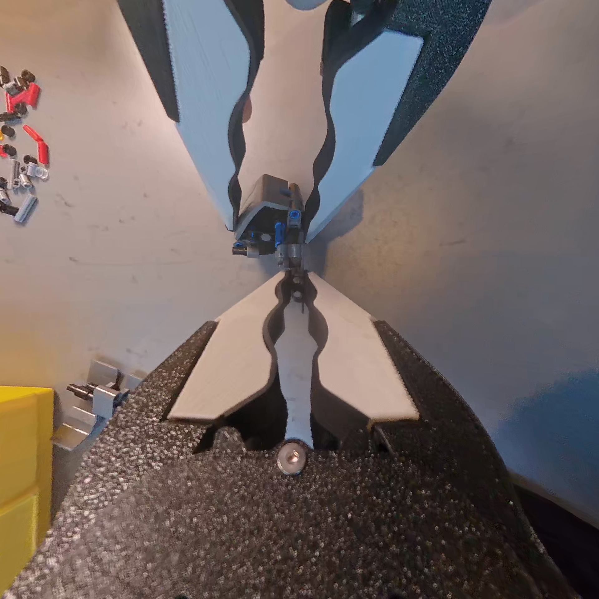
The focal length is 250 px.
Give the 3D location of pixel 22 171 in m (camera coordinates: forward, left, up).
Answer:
(0.196, 0.217, 0.100)

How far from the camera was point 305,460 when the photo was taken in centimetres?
5.2

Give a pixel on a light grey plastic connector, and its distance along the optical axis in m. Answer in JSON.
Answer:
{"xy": [290, 251], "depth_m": 0.135}

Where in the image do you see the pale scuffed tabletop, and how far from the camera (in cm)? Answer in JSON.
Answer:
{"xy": [454, 194], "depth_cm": 16.3}

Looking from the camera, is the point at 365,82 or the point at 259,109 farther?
the point at 259,109

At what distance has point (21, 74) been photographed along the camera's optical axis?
0.641 ft

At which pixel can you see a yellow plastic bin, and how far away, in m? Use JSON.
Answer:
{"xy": [22, 454], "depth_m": 0.158}

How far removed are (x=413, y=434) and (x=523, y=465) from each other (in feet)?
0.539

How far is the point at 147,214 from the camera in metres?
0.188

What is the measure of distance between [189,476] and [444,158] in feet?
0.679

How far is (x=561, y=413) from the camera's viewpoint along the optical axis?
155 millimetres

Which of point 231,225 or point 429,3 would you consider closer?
point 429,3

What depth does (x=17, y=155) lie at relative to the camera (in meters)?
0.200

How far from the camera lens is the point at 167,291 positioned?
18.6 centimetres

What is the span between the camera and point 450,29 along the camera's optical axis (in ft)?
0.233

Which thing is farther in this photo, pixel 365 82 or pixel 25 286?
pixel 25 286

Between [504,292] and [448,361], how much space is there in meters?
0.056

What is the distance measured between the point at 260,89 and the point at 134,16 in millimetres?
130

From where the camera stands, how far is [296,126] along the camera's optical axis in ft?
0.576

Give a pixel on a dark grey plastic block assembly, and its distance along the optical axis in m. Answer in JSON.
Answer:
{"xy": [265, 201], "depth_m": 0.131}

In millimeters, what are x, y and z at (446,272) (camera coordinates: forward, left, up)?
(164, -96, 17)

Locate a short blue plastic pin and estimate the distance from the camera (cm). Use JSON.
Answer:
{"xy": [279, 231], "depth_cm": 14.1}
